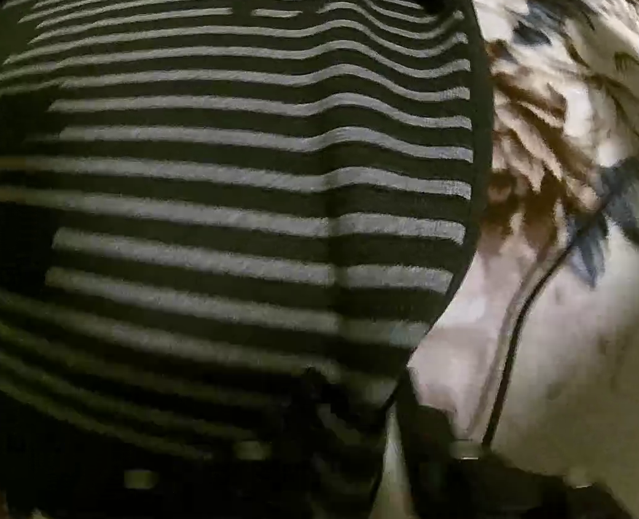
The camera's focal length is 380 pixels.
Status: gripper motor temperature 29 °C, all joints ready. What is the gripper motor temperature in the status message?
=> The gripper motor temperature is 29 °C.
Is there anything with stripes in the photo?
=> Yes, there is.
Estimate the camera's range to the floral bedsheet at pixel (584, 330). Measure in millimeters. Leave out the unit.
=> 164
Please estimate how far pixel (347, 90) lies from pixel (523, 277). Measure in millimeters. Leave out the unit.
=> 127
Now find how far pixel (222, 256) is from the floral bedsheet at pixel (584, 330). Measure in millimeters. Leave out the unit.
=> 186
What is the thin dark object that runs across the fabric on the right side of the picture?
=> A dark cord or cable.
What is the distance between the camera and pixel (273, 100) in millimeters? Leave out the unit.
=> 173
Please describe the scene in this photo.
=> A dark piece of fabric with grey stripes fills most of the view. Beside it is a pale cloth with a brown and blue floral pattern, crossed by a thin dark line. Some dark, hard-to-make-out shapes are along the bottom edge.
